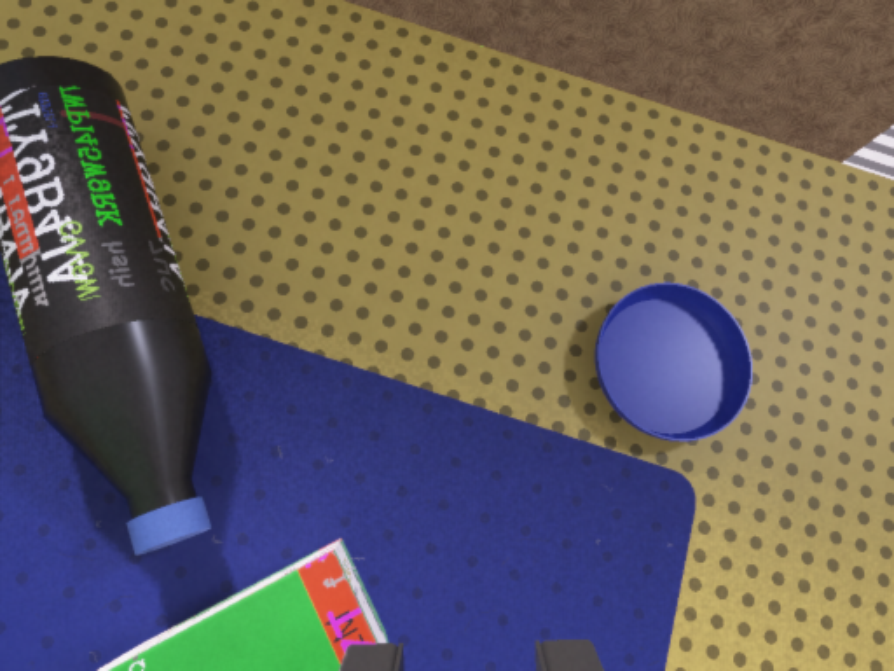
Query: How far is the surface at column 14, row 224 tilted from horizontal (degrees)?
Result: 34 deg
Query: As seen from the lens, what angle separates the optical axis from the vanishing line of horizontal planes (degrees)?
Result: 73 deg
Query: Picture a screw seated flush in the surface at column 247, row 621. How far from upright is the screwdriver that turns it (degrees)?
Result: 0 deg
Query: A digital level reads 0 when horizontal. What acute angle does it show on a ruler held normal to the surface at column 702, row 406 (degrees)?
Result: 90 deg
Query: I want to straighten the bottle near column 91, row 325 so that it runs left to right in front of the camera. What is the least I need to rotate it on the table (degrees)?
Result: 69 deg
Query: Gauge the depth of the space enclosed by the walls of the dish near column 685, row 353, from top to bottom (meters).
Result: 0.014 m
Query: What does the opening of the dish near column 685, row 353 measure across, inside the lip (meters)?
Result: 0.080 m
